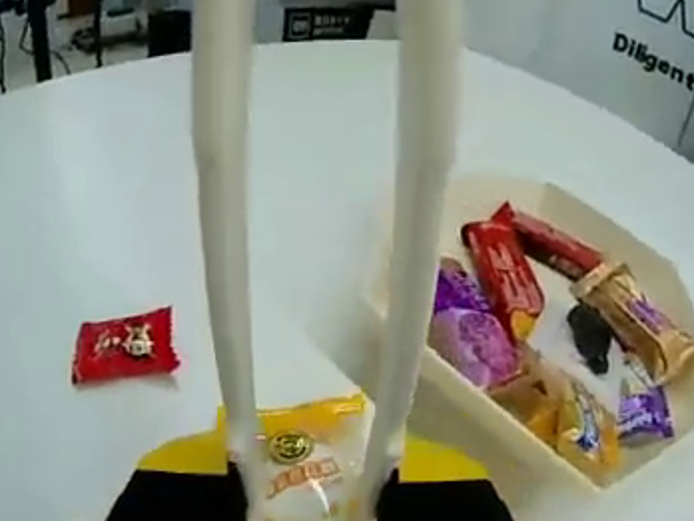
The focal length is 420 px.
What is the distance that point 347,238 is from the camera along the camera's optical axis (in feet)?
0.79

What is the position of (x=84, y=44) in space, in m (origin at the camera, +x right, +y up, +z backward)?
(-2.470, 2.074, -3.069)

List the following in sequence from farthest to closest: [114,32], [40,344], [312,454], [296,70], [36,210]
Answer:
[114,32], [296,70], [36,210], [40,344], [312,454]

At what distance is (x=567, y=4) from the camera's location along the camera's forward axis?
1.87 meters

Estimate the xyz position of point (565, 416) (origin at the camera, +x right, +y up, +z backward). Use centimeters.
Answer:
(8.1, -5.7, -13.2)

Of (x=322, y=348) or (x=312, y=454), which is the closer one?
(x=312, y=454)

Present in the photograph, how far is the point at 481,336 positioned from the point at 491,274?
0.06 m

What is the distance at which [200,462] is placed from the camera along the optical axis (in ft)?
0.27

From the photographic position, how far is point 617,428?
5.38 inches

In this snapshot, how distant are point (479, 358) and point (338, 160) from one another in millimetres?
205

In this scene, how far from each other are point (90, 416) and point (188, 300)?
0.239 ft

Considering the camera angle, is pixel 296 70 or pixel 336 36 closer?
pixel 296 70

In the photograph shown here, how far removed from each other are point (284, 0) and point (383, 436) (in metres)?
2.14

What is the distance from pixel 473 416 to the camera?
0.14 meters

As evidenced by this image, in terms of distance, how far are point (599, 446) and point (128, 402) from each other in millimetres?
177

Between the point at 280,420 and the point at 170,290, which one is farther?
the point at 170,290

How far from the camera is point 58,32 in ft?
10.98

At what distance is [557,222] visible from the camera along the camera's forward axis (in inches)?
10.46

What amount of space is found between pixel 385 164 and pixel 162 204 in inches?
6.76

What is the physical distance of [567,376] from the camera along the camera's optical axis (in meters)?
0.14

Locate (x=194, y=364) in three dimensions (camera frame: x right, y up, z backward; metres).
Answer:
(-0.062, -0.043, -0.161)

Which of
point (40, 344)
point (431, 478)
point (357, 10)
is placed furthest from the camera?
point (357, 10)

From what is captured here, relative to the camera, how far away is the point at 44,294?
0.554ft
